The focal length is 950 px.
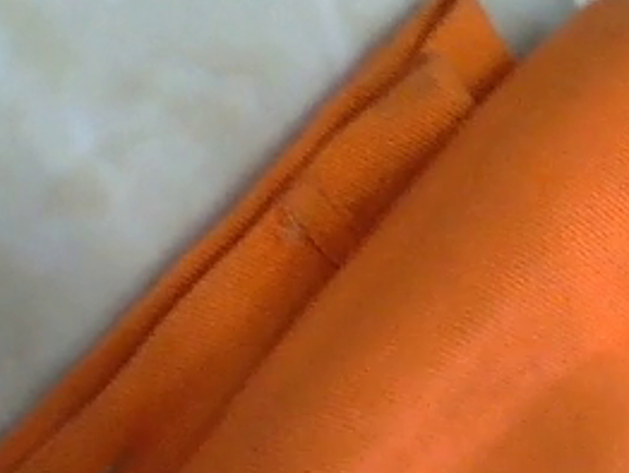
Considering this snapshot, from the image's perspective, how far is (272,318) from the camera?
0.21 metres

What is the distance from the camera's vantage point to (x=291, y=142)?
8.76 inches

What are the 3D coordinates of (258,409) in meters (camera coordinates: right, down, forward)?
(-0.011, 0.034, 0.183)

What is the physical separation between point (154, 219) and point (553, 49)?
101 millimetres

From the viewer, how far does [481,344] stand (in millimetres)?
202

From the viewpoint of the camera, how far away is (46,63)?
190 mm

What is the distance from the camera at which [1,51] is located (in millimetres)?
185

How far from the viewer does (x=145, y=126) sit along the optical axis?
203 mm

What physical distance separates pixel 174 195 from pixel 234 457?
0.06 metres

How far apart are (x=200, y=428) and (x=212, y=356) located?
0.02 metres

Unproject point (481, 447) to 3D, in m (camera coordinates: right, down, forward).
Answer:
(0.038, 0.048, 0.212)

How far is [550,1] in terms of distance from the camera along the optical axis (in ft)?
0.86

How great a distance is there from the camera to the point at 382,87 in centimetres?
22.7

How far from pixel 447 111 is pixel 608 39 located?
3.9cm

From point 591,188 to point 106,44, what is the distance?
10.8 cm

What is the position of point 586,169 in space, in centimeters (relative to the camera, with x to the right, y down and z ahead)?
(5.9, -1.4, 21.1)

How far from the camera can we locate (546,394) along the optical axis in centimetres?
22.2

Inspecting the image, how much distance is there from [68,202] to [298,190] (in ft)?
0.17
